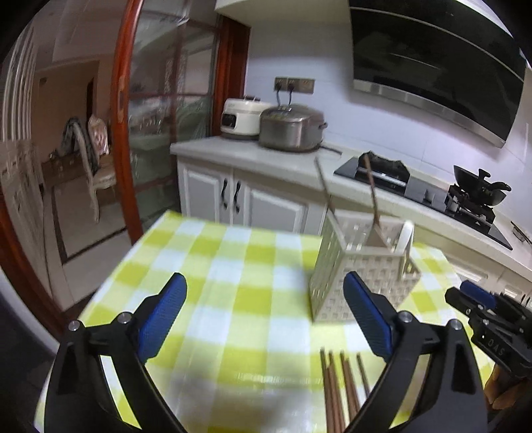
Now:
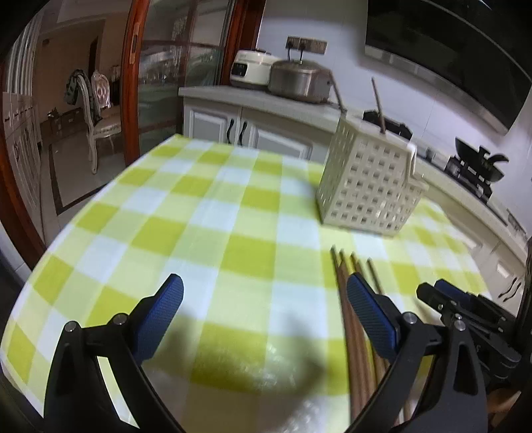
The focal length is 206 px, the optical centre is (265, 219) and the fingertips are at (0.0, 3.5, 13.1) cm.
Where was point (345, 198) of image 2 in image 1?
[338, 295]
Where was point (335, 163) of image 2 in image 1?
[326, 261]
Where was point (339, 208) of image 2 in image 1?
[332, 304]
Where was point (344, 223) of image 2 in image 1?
[336, 320]
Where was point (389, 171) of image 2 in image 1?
[380, 275]
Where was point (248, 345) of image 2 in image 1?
out of view
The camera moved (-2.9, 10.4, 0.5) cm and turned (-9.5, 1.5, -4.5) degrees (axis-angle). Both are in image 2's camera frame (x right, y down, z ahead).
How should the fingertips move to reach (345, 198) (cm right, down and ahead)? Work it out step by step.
In image 1: (338, 295)
Lens distortion: too large to triangulate
Depth by eye: about 25.9 cm
Right of the camera: about 10.6 cm
Down from the camera: about -2.9 cm
From the fingertips = (right, down, depth) - fingertips = (10.6, -2.9, 25.9) - (0.0, 3.5, 13.1) = (10.6, -6.4, 12.8) cm
Would closing now pinch that exact spot? no
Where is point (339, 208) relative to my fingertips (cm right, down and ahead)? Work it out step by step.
In image 1: (332, 304)
Lens distortion: too large to triangulate
Depth by eye: about 27.1 cm
Right of the camera: about 10.3 cm
Down from the camera: about -1.5 cm
From the fingertips = (right, down, depth) - fingertips = (10.3, -1.5, 27.1) - (0.0, 3.5, 13.1) = (10.3, -5.0, 14.0) cm
Would closing now pinch that exact spot? no
